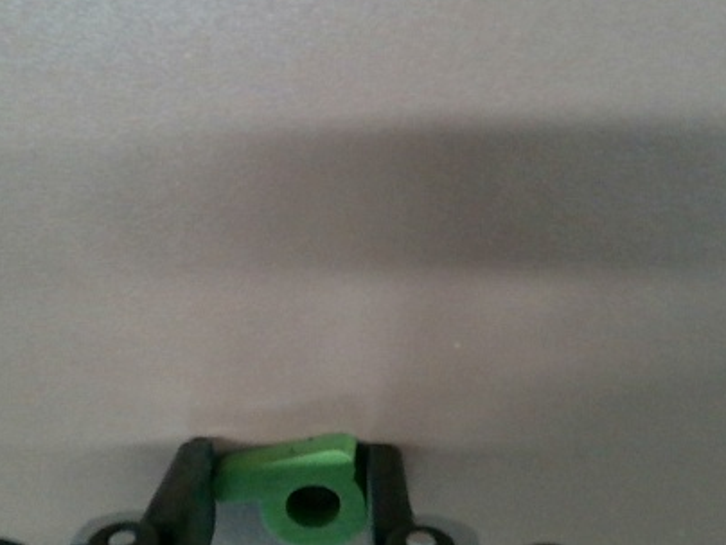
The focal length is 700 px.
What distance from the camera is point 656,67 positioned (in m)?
0.131

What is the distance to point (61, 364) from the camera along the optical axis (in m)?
0.154

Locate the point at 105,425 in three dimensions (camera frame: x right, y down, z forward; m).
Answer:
(-0.059, 0.035, 0.158)

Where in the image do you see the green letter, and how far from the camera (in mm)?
(297,495), 160 mm

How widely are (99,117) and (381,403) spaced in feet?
0.277

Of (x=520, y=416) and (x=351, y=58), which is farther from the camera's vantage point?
(x=520, y=416)

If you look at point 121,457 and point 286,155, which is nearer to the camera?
point 286,155

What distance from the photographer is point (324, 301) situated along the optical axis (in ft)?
0.483

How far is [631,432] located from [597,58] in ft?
0.261

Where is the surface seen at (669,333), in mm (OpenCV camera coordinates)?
(64, 13, 147)

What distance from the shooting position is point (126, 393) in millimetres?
155

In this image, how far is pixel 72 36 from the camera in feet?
0.434

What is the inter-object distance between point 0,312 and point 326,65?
8.9 centimetres

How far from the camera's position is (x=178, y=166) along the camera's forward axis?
0.140 m

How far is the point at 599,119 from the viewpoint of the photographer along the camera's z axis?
0.442 ft

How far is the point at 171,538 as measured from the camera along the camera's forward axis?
0.412 ft

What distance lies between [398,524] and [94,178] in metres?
0.090

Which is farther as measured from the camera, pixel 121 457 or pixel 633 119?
pixel 121 457
